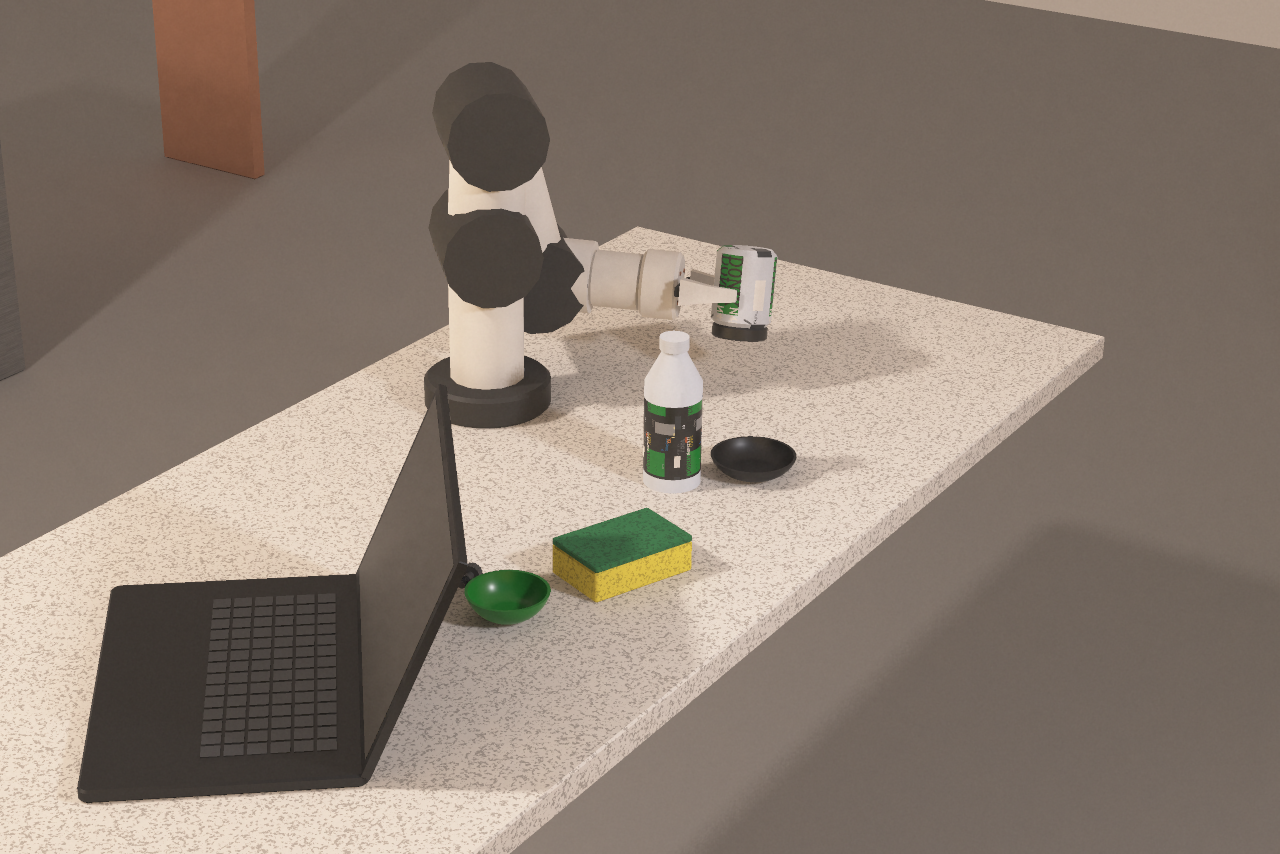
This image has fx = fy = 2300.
Of the bowl @ <753, 458> and the laptop @ <278, 657>, the one sitting further away is the bowl.
In this image, the depth of the bolt @ <470, 574> is roughly 7 feet.
The surface at <380, 534> sits 7 feet from the camera.
